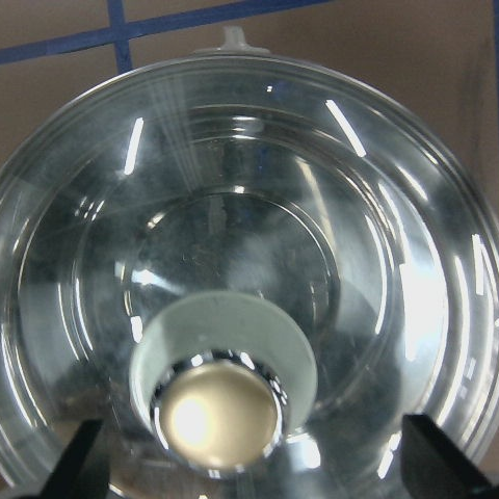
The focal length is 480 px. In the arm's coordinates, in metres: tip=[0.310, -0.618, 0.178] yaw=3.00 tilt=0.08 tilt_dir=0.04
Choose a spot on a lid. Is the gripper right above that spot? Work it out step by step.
Lid: pixel (252, 194)
Spot straight below the gripper: (250, 427)
Gap right in the image: about 0.000 m
Gap up in the image: about 0.077 m
Image right, in the arm's axes = (cos(yaw), sin(yaw)) = (cos(3.00), sin(3.00)) = (-0.990, 0.141)
Image up, in the arm's axes = (-sin(yaw), cos(yaw)) = (-0.141, -0.990)
Move = gap right * image right + gap up * image up = 0.000 * (-0.990, 0.141) + 0.077 * (-0.141, -0.990) = (-0.011, -0.076) m
New position = tip + move = (0.310, -0.618) + (-0.011, -0.076) = (0.299, -0.694) m
Distance to move = sqrt((-0.011)^2 + (-0.076)^2) = 0.077 m
Lined up (within 0.02 m)? 0.077 >= 0.02, so no
